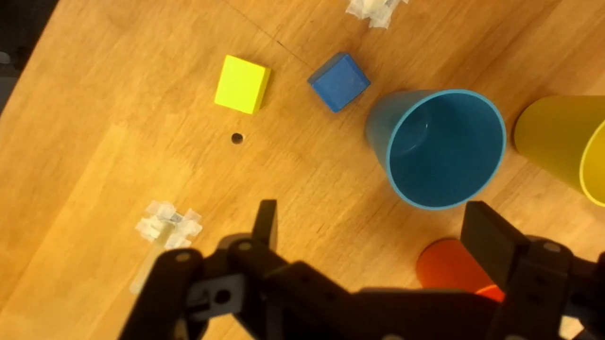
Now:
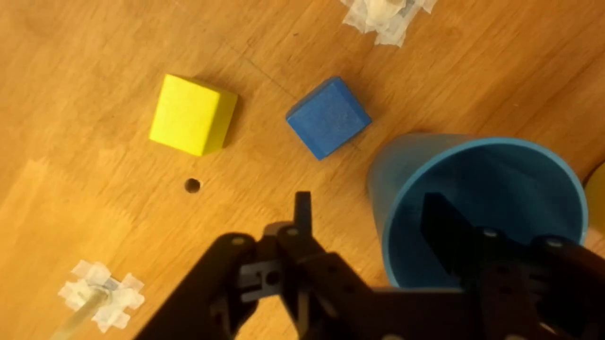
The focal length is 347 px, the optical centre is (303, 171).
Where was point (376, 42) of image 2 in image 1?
[370, 26]
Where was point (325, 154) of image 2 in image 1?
[339, 108]
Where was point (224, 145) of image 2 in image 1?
[261, 106]
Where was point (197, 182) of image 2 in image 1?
[241, 135]
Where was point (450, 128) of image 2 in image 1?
[423, 86]
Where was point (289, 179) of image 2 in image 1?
[309, 130]
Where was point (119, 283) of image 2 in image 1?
[182, 216]
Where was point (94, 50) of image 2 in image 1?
[161, 38]
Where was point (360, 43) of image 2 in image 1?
[358, 27]
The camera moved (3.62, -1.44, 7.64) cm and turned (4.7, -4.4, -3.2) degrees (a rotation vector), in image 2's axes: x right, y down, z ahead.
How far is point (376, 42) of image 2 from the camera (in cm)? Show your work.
Same point in image 1: (370, 26)
Lens distortion: small
With the camera's turn undone = (370, 26) rotated by (-4.7, 4.4, 3.2) degrees = (403, 61)
Disparity in x = 403 - 376 = 27 px
Pixels from centre = 403 - 303 = 100 px
Depth = (focal length * move right - pixels from centre * move ahead) / disparity = (347 * 3.62 - 100 * 7.64) / 27 = (1256.14 - 764) / 27 = 492.14 / 27 = 18.2 cm
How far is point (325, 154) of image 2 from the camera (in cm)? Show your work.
Same point in image 1: (339, 108)
Lens distortion: small
With the camera's turn undone = (339, 108) rotated by (-4.7, 4.4, 3.2) degrees = (368, 139)
Disparity in x = 368 - 325 = 43 px
Pixels from centre = 368 - 303 = 65 px
Depth = (focal length * move right - pixels from centre * move ahead) / disparity = (347 * 3.62 - 65 * 7.64) / 43 = (1256.14 - 496.6) / 43 = 759.54 / 43 = 17.7 cm
